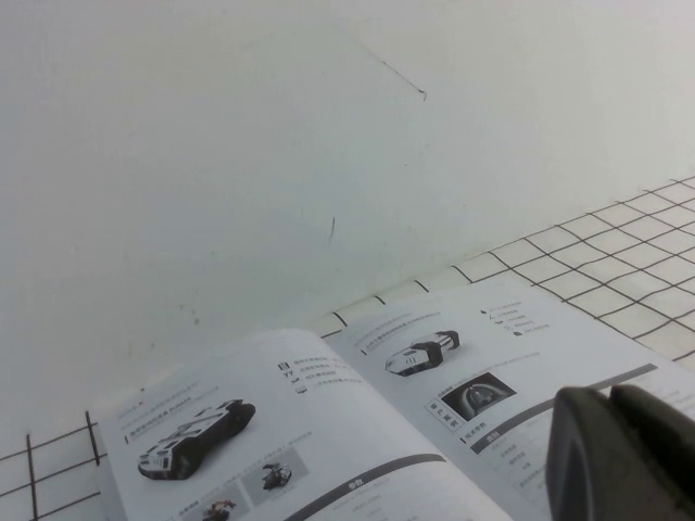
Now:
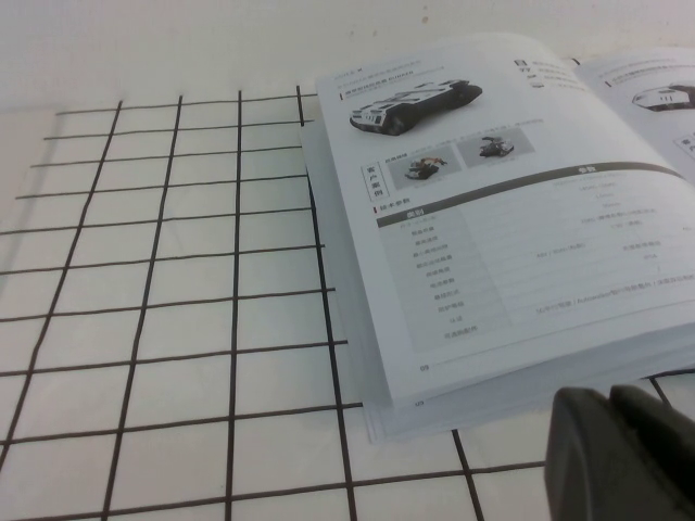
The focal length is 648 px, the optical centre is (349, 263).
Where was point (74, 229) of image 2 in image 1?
out of view
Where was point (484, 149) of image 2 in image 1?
[267, 480]
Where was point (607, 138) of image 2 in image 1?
[366, 437]
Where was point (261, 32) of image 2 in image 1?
[37, 380]
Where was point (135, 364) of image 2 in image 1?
out of view
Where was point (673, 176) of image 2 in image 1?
[425, 464]
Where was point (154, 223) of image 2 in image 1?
out of view
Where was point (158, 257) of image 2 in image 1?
out of view
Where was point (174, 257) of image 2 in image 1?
out of view
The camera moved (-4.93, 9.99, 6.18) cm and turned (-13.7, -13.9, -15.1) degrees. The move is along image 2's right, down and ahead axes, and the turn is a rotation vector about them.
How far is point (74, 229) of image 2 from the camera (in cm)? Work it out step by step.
Same point in image 1: out of view, so can't triangulate
Estimated depth ≈ 43.2 cm
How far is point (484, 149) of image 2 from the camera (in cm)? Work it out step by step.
Same point in image 1: (267, 480)
Lens distortion: small
Without the rotation = (267, 480) rotated by (13.7, 13.9, 15.1) degrees = (393, 311)
Disparity in y = 311 − 149 = 162 px
Pixels from centre = 311 − 263 = 48 px
Depth = (focal length × move down − pixels from centre × move ahead) / disparity = (648 × 9.99 − 48 × 6.18) / 162 = (6473.52 − 296.64) / 162 = 6176.88 / 162 = 38.1 cm
